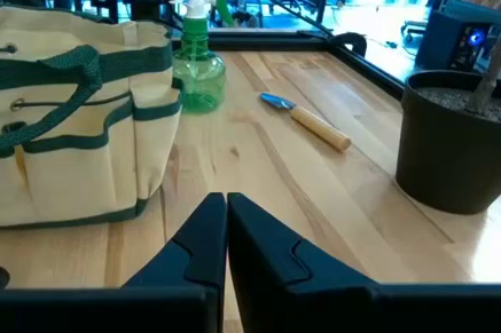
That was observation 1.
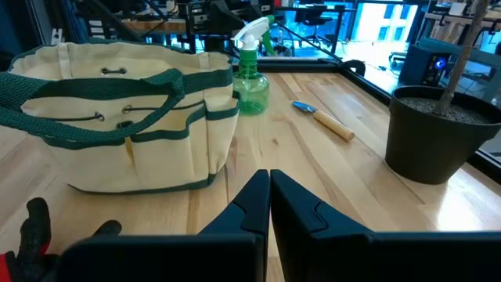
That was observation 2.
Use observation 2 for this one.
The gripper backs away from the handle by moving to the left.
